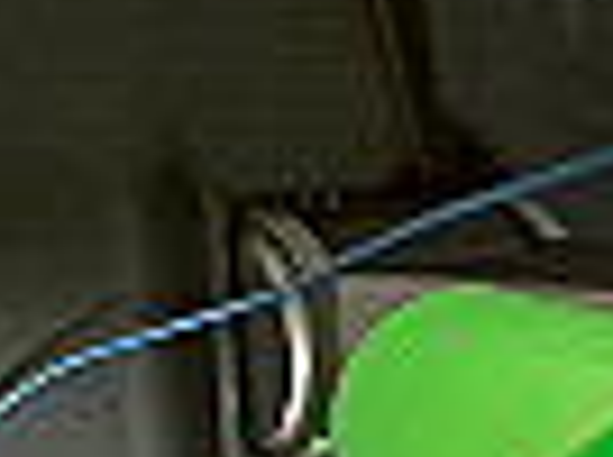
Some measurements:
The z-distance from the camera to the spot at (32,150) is 40.2 centimeters.
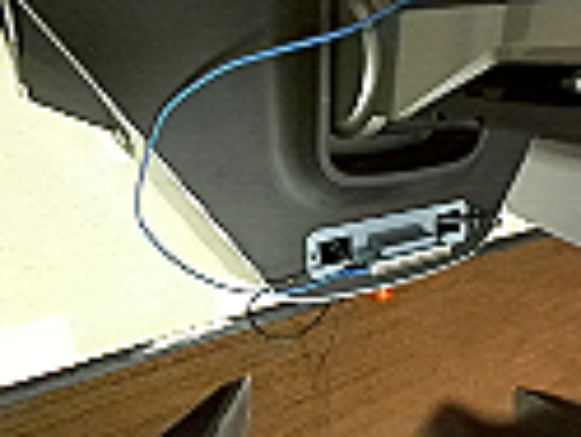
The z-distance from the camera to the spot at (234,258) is 46.4 centimeters.
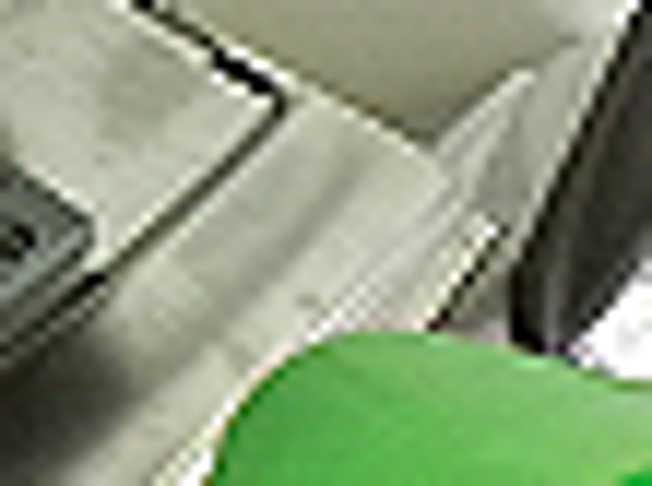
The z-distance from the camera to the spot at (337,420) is 19.4 centimeters.
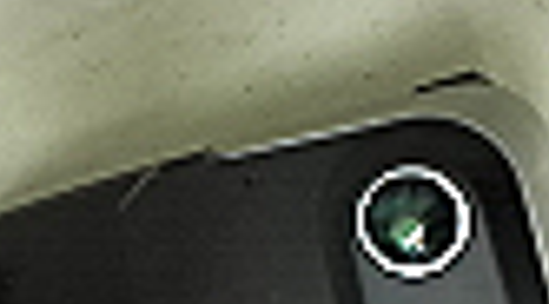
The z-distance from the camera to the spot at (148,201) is 35.9 centimeters.
